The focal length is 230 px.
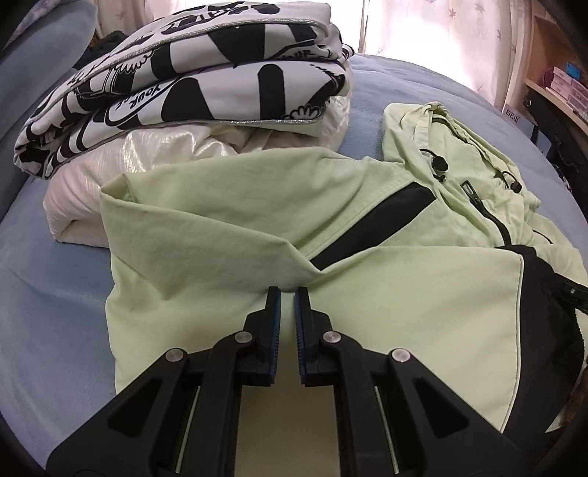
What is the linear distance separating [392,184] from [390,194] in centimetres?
1.1

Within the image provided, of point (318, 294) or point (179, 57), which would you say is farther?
point (318, 294)

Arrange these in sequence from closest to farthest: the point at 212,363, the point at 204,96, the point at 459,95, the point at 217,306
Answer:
the point at 212,363, the point at 204,96, the point at 217,306, the point at 459,95

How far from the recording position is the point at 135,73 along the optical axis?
0.250ft

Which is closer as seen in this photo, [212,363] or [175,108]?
[212,363]

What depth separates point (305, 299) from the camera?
11.1 centimetres

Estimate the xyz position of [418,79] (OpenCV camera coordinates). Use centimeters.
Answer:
(43.5, -52.3, 53.8)

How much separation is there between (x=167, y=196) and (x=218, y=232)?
3.0cm

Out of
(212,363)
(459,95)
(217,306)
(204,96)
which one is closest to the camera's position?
(212,363)

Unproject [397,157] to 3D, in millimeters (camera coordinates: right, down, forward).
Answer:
(100, -71, 184)

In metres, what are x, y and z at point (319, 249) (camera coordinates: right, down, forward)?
(0.019, 0.009, 0.141)

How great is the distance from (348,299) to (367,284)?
0.65 inches

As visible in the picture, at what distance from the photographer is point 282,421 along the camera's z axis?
95mm

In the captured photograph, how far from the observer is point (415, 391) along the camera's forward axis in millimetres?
48

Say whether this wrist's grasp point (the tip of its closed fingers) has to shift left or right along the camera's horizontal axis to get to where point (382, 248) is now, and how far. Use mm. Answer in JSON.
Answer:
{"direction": "right", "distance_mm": 62}

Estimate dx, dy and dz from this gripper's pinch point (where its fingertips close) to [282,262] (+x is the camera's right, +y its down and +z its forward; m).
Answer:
(-0.004, -0.020, -0.011)

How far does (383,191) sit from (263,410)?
165mm

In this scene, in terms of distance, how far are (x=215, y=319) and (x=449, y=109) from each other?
2.012 feet

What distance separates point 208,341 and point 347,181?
0.137m

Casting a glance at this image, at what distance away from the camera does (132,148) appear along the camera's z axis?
9.0 centimetres

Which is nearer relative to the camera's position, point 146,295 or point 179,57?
point 179,57

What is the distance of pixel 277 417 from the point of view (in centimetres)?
9.6

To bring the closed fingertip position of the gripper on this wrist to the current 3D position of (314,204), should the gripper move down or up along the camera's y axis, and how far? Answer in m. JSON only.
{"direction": "up", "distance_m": 0.053}

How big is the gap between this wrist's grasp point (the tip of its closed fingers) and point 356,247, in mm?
52

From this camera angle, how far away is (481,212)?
16.9cm

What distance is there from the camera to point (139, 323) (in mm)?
110

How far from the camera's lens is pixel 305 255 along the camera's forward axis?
0.138 meters
